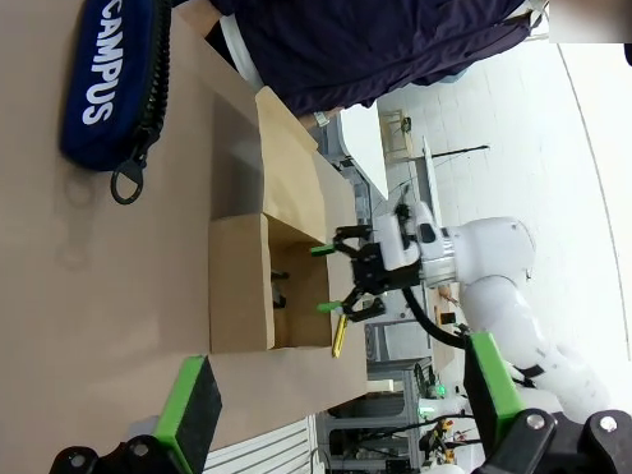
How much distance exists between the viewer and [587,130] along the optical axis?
13.025 ft

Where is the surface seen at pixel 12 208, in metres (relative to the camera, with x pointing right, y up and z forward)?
(-0.262, 0.022, 0.338)

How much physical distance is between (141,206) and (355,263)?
0.344m

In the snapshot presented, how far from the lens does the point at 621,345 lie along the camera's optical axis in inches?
137.39

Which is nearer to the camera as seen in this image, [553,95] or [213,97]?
[213,97]

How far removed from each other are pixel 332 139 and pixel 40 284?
3.643 feet

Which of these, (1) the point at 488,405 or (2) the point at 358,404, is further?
(2) the point at 358,404

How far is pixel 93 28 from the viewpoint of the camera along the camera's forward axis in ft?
1.367

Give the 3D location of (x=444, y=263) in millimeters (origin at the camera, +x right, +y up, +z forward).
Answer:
(191, -40, 667)

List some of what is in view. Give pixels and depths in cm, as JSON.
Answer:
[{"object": "pouch", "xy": [115, 69], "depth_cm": 40.0}, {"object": "box", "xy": [243, 293], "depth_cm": 59.4}]

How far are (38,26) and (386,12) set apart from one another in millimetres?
561

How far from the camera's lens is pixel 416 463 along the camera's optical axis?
8.192 feet

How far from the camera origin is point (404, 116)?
4.467 metres

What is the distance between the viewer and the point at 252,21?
77.7 cm

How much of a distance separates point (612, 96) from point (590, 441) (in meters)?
5.039

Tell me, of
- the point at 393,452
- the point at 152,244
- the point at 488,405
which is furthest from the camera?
the point at 393,452

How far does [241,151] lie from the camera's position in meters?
0.745

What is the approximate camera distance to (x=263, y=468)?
89.9 cm
